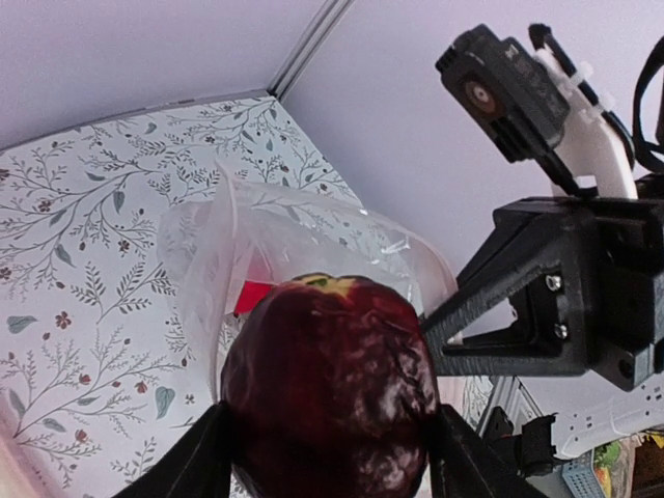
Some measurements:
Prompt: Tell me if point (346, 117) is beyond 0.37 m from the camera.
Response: yes

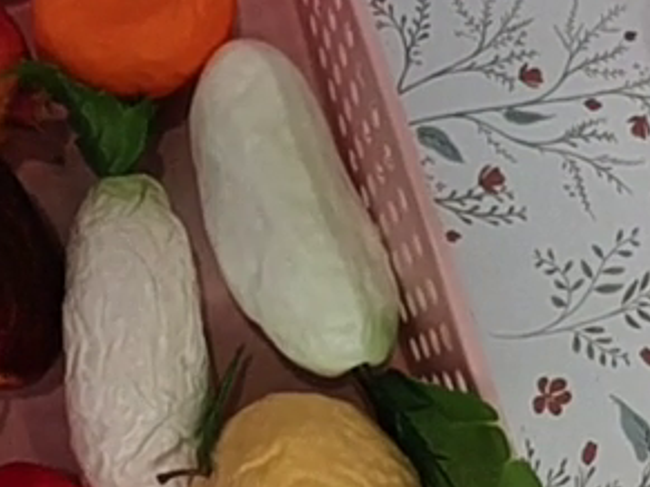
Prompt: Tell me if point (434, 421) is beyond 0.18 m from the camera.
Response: yes

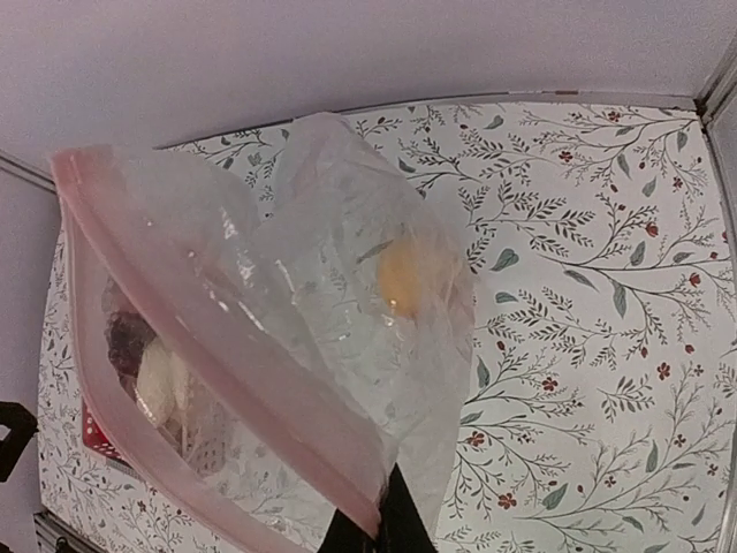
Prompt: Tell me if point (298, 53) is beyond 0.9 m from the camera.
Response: no

